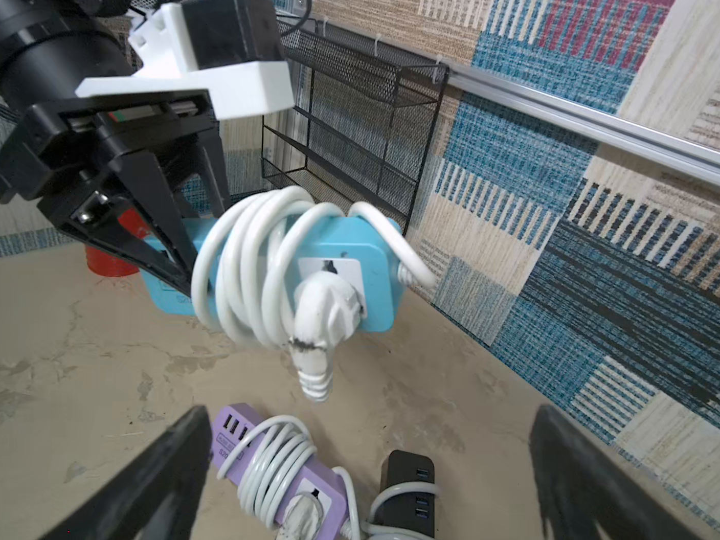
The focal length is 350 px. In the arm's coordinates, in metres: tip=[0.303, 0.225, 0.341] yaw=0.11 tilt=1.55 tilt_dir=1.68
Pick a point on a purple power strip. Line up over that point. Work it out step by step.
Purple power strip: at (230, 432)
Going straight down, the gripper lands: below the picture
Offset right in the picture: about -0.086 m
Offset up in the picture: about 0.162 m
Picture right, in the arm's axes = (cos(yaw), sin(yaw)) = (cos(0.11), sin(0.11)) = (0.994, 0.110)
Picture up, in the arm's axes = (-sin(yaw), cos(yaw)) = (-0.110, 0.994)
Move = offset right * picture right + offset up * picture up = -0.086 * (0.994, 0.110) + 0.162 * (-0.110, 0.994) = (-0.103, 0.152) m
New position = tip + move = (0.303, 0.225) + (-0.103, 0.152) = (0.200, 0.377) m
Length of the move = sqrt((-0.103)^2 + 0.152^2) = 0.184 m
Lined up already (within 0.02 m)? 0.184 >= 0.02, so no
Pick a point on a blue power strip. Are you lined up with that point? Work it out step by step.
Blue power strip: at (368, 254)
Going straight down, the gripper lands: below the picture
Offset right in the picture: about -0.005 m
Offset up in the picture: about 0.082 m
Picture right, in the arm's axes = (cos(yaw), sin(yaw)) = (cos(0.11), sin(0.11)) = (0.994, 0.110)
Picture up, in the arm's axes = (-sin(yaw), cos(yaw)) = (-0.110, 0.994)
Move = offset right * picture right + offset up * picture up = -0.005 * (0.994, 0.110) + 0.082 * (-0.110, 0.994) = (-0.014, 0.081) m
New position = tip + move = (0.303, 0.225) + (-0.014, 0.081) = (0.289, 0.306) m
Length of the move = sqrt((-0.014)^2 + 0.081^2) = 0.082 m
Lined up (within 0.02 m)? 0.082 >= 0.02, so no
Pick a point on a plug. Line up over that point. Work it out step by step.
Plug: at (323, 312)
Going straight down, the gripper lands: below the picture
Offset right in the picture: about -0.020 m
Offset up in the picture: about 0.066 m
Picture right, in the arm's axes = (cos(yaw), sin(yaw)) = (cos(0.11), sin(0.11)) = (0.994, 0.110)
Picture up, in the arm's axes = (-sin(yaw), cos(yaw)) = (-0.110, 0.994)
Move = offset right * picture right + offset up * picture up = -0.020 * (0.994, 0.110) + 0.066 * (-0.110, 0.994) = (-0.027, 0.063) m
New position = tip + move = (0.303, 0.225) + (-0.027, 0.063) = (0.276, 0.288) m
Length of the move = sqrt((-0.027)^2 + 0.063^2) = 0.069 m
Lined up already (within 0.02 m)? 0.069 >= 0.02, so no
